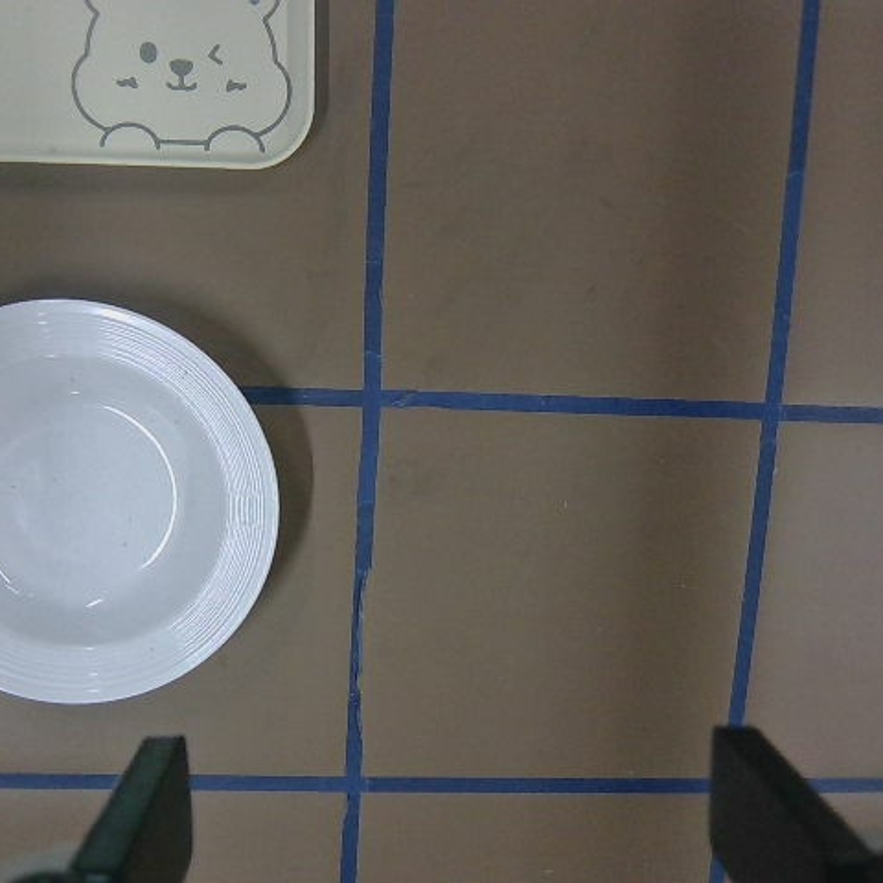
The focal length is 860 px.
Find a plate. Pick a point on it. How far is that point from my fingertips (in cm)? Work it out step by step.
Where the fingertips would meet: at (443, 749), depth ≈ 16.0 cm
Plate: at (68, 492), depth ≈ 48.6 cm
Forward = object depth − fingertip depth = 48.6 − 16.0 = 32.6 cm
Right of the fingertips ≈ -18.9 cm
Down from the fingertips ≈ -2.9 cm
Total distance = √(forward² + right² + down²) = √(32.6² + (-18.9)² + (-2.9)²) = 37.8 cm
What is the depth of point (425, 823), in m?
0.537
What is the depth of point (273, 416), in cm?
49.3
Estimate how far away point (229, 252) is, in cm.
47.7
